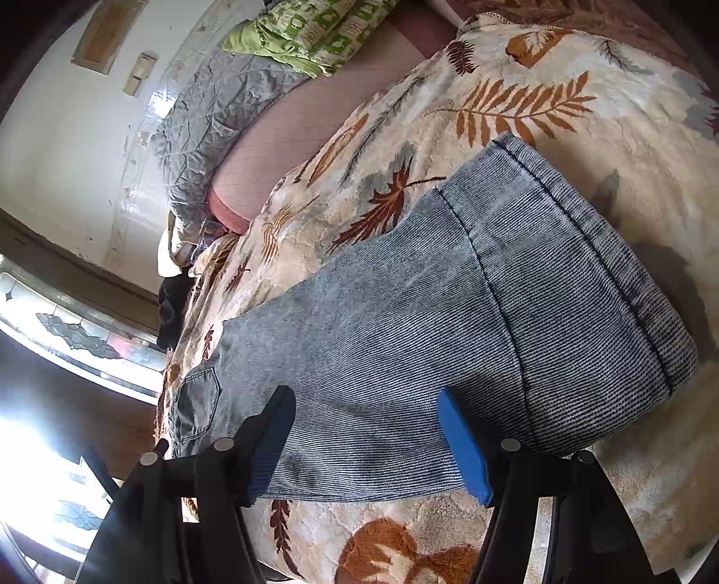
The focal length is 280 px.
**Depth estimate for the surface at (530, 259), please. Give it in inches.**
4 in.

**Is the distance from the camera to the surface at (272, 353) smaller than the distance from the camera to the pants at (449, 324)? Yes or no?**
No.

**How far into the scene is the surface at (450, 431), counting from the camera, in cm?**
9 cm.

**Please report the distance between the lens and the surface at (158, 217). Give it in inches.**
38 in.

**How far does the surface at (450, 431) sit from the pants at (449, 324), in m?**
0.05 m.

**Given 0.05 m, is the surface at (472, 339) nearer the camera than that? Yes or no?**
No.

